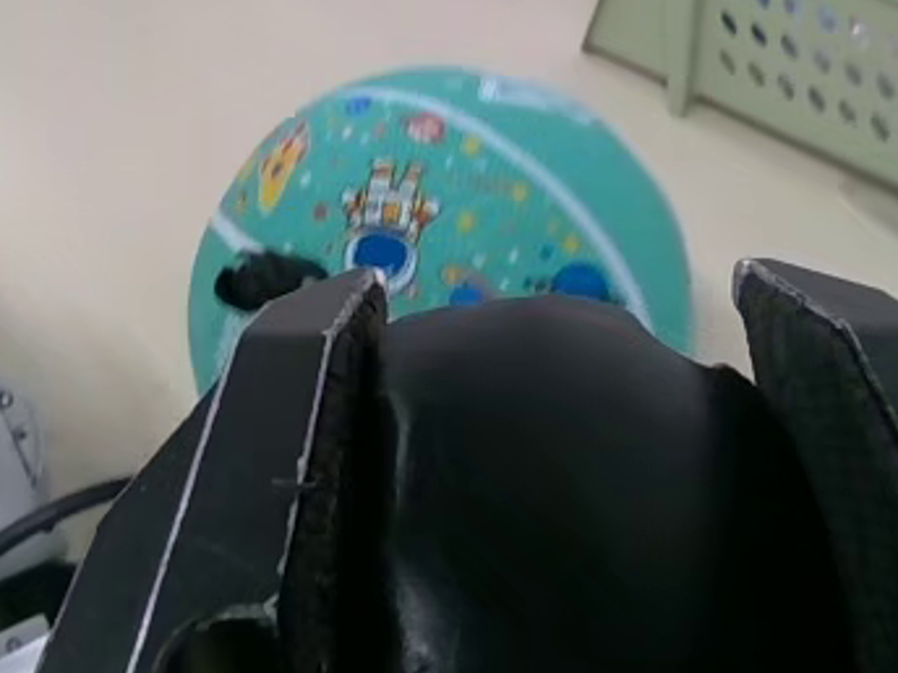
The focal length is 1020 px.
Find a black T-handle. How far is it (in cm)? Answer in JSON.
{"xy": [544, 538], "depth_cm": 7.0}
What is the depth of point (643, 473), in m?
0.074
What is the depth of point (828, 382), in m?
0.073
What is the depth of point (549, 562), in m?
0.069
